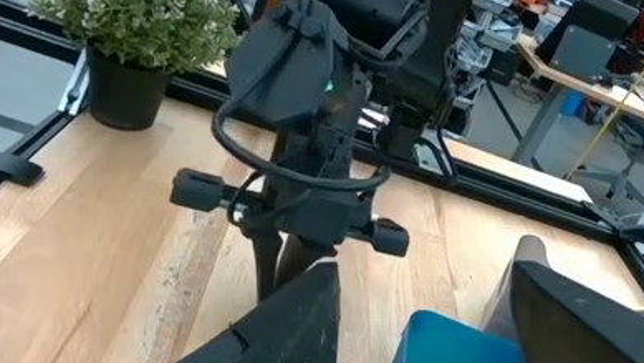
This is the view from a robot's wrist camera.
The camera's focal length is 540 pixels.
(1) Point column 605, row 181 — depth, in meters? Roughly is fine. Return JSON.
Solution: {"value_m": 3.34}
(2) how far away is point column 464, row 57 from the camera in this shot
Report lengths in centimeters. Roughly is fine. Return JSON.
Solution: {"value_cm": 218}
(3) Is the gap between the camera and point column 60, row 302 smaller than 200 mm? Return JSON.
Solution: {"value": false}
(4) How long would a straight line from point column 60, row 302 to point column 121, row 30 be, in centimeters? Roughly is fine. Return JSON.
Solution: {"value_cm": 24}
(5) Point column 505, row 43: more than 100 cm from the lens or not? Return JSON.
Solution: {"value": true}
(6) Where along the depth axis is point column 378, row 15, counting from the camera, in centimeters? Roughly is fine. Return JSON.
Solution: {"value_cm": 36}
